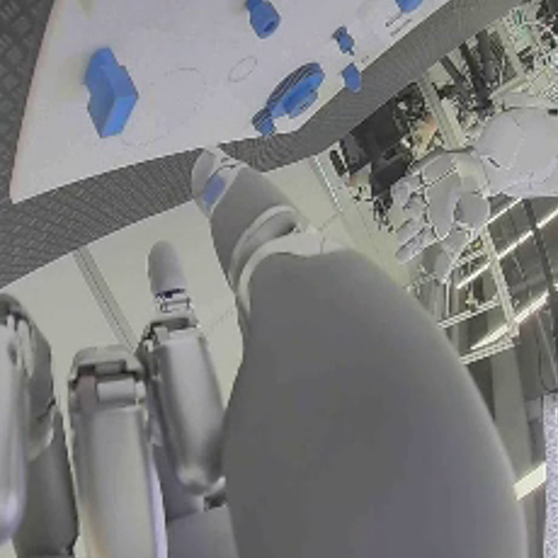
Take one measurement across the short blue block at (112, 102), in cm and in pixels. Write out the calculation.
True span ~ 3.1 cm
Endpoints: (108, 49), (115, 133)
Span in the image = sqrt((115 - 108)**2 + (133 - 49)**2) = 84 px
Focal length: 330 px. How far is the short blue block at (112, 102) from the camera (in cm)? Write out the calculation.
Distance from the camera = focal length * true span / span in the image = 330 * 3.1 / 84 = 12.2 cm
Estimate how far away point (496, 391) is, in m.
2.498
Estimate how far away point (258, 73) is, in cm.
22.9
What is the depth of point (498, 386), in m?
2.499
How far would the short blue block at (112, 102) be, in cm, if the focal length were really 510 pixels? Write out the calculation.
Distance from the camera = focal length * true span / span in the image = 510 * 3.1 / 84 = 18.8 cm
